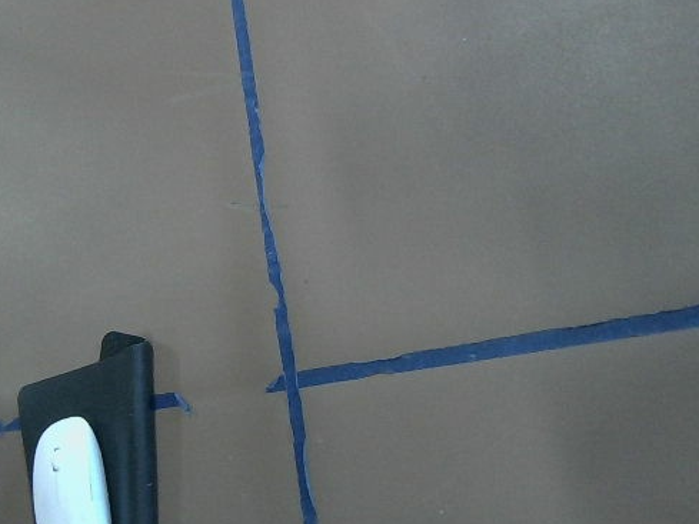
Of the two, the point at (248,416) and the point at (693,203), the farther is the point at (248,416).
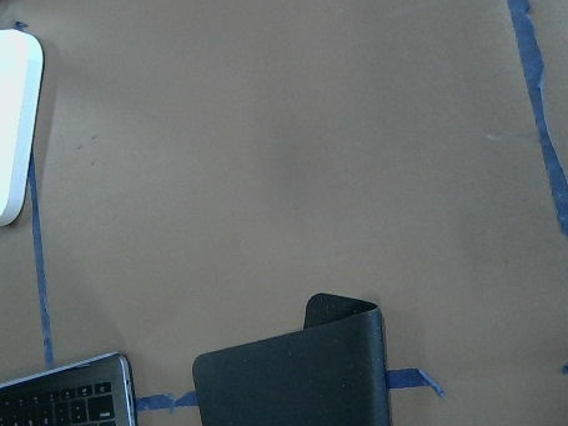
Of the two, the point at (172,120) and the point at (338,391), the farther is the point at (172,120).
